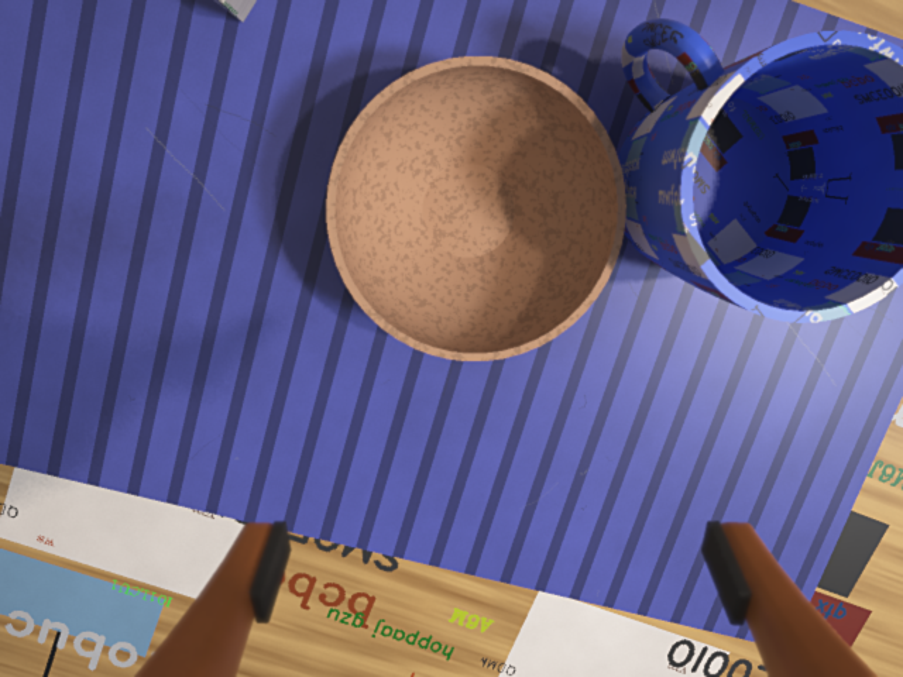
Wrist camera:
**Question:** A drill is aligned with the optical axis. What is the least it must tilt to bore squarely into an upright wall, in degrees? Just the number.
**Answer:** 77

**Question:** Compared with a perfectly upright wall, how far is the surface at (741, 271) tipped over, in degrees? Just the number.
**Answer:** 4

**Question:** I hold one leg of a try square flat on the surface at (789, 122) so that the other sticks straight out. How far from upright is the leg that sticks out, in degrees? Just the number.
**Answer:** 85

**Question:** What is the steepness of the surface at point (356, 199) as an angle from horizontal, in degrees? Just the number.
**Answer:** 60

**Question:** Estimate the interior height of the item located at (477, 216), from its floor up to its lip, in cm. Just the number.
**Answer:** 4.9

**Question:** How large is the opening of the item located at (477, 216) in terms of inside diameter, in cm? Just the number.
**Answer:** 11.1

